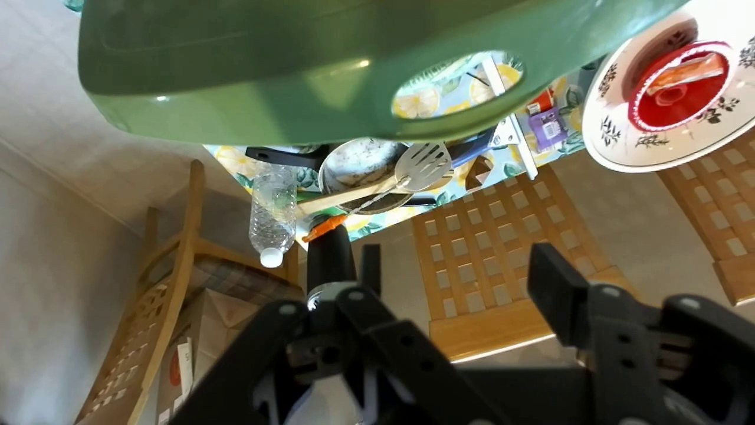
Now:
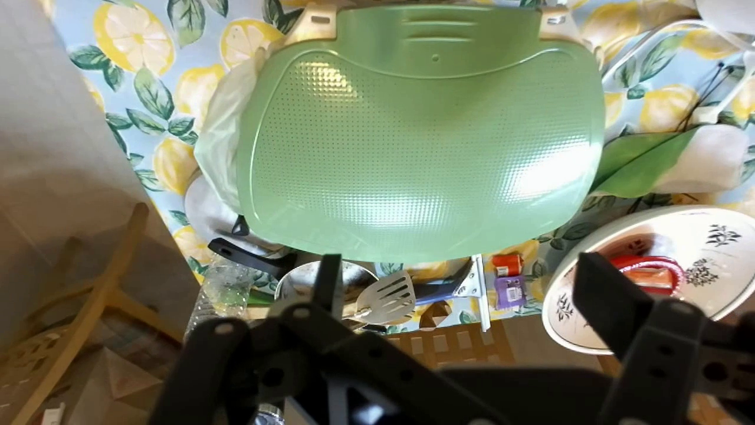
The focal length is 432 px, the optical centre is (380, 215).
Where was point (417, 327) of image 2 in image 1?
[465, 191]
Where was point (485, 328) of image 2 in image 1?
[532, 176]
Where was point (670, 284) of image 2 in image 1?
[721, 70]
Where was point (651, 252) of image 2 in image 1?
[694, 42]
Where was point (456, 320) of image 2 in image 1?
[502, 174]
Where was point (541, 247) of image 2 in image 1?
[571, 74]
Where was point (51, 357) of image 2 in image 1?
[165, 304]
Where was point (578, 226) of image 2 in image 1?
hidden
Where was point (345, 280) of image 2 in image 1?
[381, 160]
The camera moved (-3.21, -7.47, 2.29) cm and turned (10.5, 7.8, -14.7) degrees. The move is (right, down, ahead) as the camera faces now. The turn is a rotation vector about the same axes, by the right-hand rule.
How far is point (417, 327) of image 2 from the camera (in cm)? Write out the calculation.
In image 1: (465, 191)
Lens distortion: small
With the camera's turn undone = (465, 191) rotated by (-10.5, -7.8, 14.7) degrees = (399, 284)
Disparity in y = 284 − 327 = -43 px
Pixels from centre = 284 − 215 = 69 px
Depth = (focal length × move down − pixels from centre × move ahead) / disparity = (432 × (-7.47) − 69 × 2.29) / (-43) = (-3227.04 − 158.01) / (-43) = -3385.05 / (-43) = 78.7 cm
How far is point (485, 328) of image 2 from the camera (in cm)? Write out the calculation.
In image 1: (532, 176)
Lens distortion: small
With the camera's turn undone = (532, 176) rotated by (-10.5, -7.8, 14.7) degrees = (465, 286)
Disparity in y = 286 − 328 = -42 px
Pixels from centre = 286 − 215 = 71 px
Depth = (focal length × move down − pixels from centre × move ahead) / disparity = (432 × (-7.47) − 71 × 2.29) / (-42) = (-3227.04 − 162.59) / (-42) = -3389.63 / (-42) = 80.7 cm
